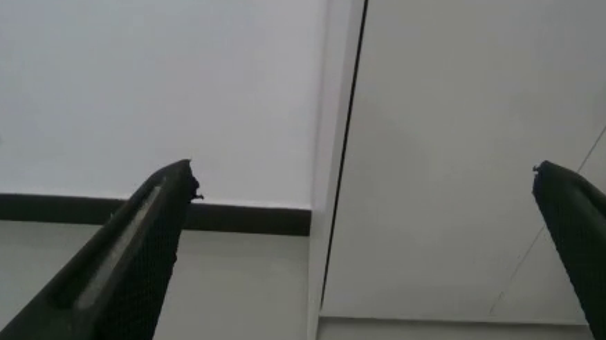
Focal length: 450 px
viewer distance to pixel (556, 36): 320 mm
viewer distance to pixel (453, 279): 507 mm
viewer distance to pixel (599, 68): 333 mm
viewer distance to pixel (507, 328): 672 mm
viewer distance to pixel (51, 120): 651 mm
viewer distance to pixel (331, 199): 419 mm
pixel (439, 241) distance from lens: 461 mm
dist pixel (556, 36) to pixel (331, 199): 224 mm
